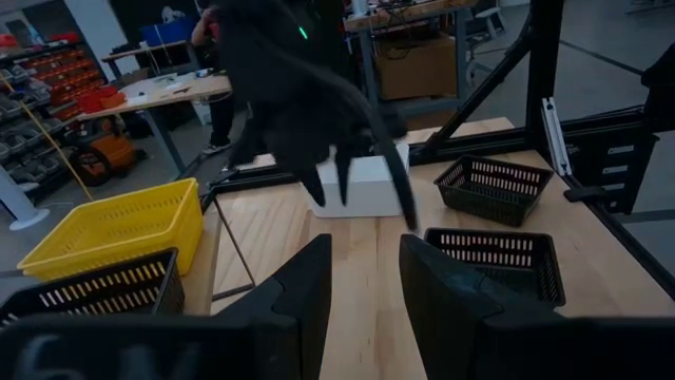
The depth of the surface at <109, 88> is 2929 millimetres.
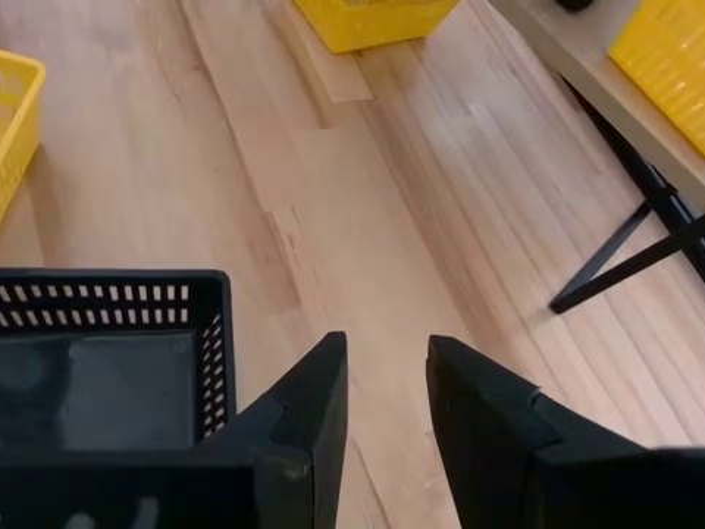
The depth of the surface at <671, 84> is 264 millimetres.
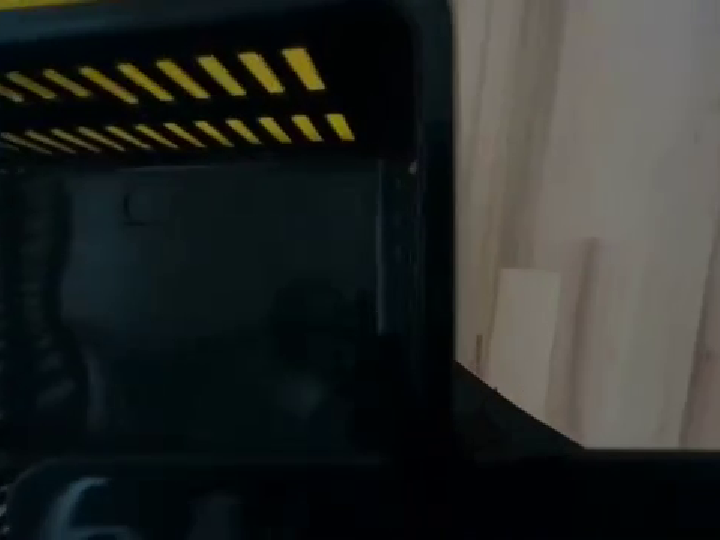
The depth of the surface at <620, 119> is 321 millimetres.
